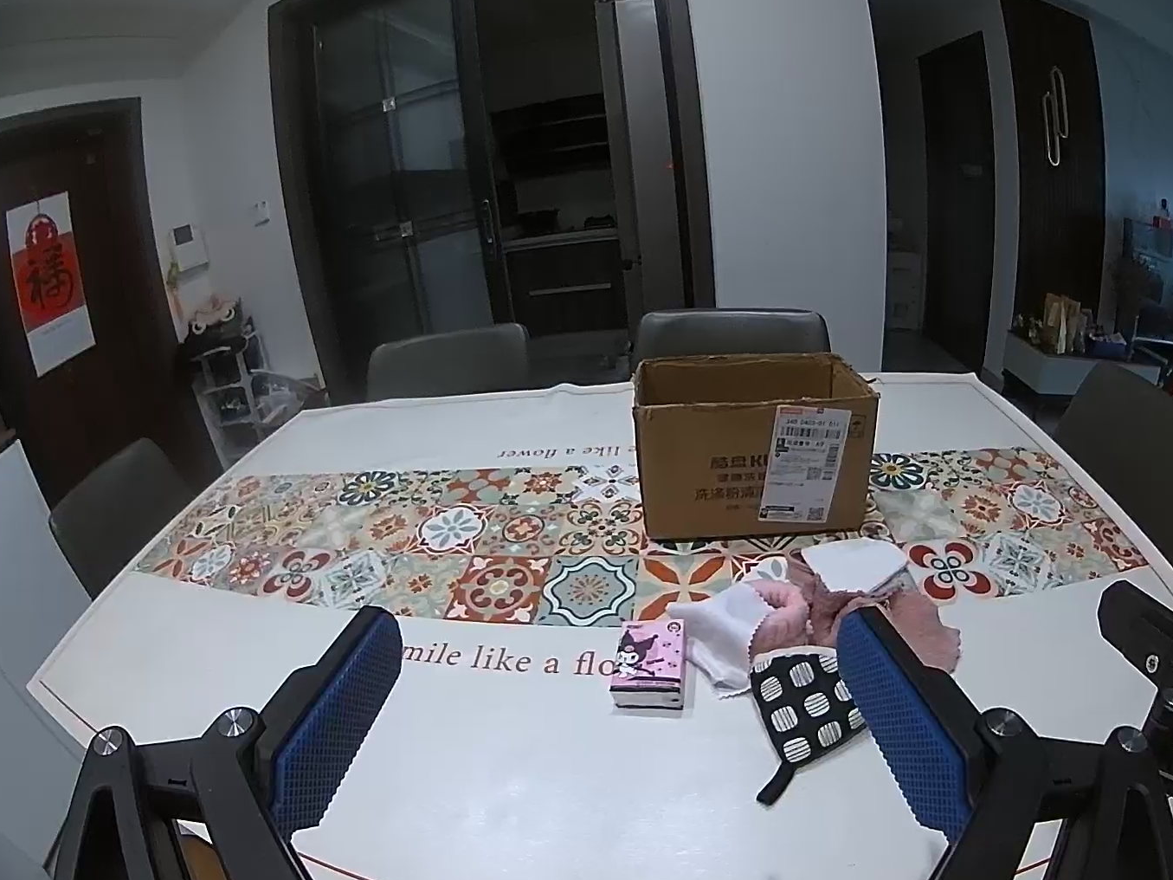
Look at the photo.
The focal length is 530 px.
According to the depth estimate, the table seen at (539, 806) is 304 mm from the camera.
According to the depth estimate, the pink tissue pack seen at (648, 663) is 379 mm from the camera.
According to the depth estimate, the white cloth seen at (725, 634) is 379 mm from the camera.
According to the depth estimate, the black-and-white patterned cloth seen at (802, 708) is 320 mm from the camera.
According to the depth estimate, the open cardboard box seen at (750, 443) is 482 mm from the camera.
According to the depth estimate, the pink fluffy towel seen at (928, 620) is 370 mm from the camera.
